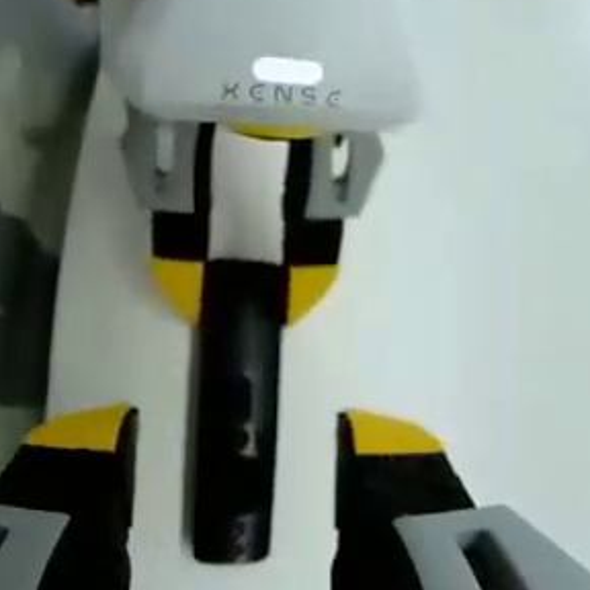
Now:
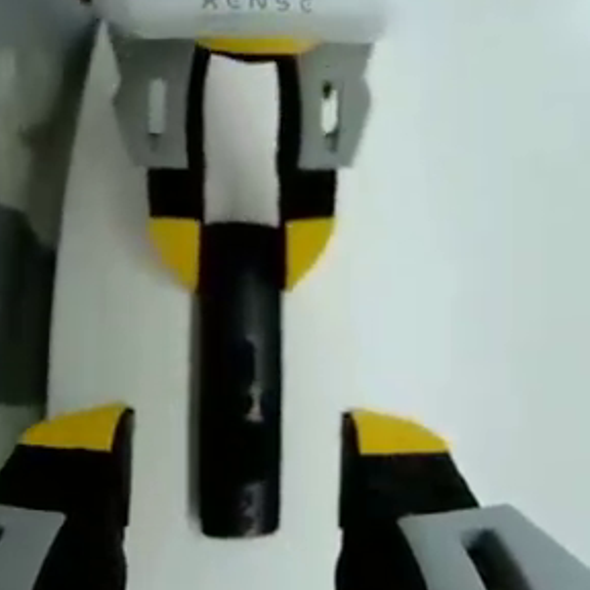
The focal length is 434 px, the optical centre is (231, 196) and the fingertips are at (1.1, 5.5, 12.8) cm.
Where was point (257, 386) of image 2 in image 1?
[252, 422]
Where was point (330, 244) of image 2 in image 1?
[334, 286]
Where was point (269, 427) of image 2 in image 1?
[264, 458]
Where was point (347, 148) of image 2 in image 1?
[356, 199]
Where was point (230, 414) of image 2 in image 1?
[225, 447]
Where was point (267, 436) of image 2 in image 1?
[261, 467]
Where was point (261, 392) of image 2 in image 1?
[256, 428]
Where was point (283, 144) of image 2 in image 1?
[291, 189]
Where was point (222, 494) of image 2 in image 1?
[214, 523]
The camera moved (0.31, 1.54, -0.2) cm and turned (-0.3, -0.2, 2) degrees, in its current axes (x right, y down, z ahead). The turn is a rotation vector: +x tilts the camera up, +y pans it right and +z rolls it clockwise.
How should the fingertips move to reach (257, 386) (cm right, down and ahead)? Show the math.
In image 1: (252, 422)
Lens distortion: too large to triangulate
Estimated depth ≈ 18.6 cm
Right of the camera ≈ 1.2 cm
Down from the camera ≈ 8.7 cm
From the fingertips = (right, down, depth) − fingertips = (1.2, 8.7, 18.6) − (1.1, 5.5, 12.8) = (0.1, 3.2, 5.8) cm
Between the fingers? no
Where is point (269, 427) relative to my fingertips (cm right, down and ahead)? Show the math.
In image 1: (264, 458)
Lens distortion: too large to triangulate
Estimated depth ≈ 18.2 cm
Right of the camera ≈ 1.8 cm
Down from the camera ≈ 10.8 cm
From the fingertips = (right, down, depth) − fingertips = (1.8, 10.8, 18.2) − (1.1, 5.5, 12.8) = (0.7, 5.3, 5.4) cm
Between the fingers? no
